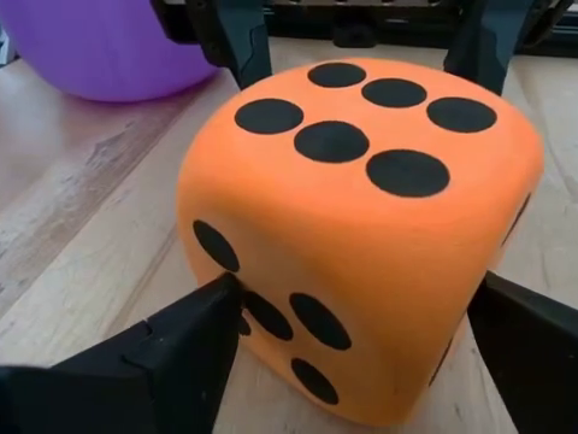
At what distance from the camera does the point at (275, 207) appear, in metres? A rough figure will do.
The point at (275, 207) sits about 0.07 metres away.
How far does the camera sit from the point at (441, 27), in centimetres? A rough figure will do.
The depth is 34 centimetres.
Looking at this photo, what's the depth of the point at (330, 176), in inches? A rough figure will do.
Roughly 3 inches from the viewpoint.
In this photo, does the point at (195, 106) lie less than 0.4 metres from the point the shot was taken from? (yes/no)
Yes.
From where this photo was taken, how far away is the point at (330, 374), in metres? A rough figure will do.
Looks like 0.10 metres.
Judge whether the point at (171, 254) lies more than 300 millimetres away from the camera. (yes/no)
No.
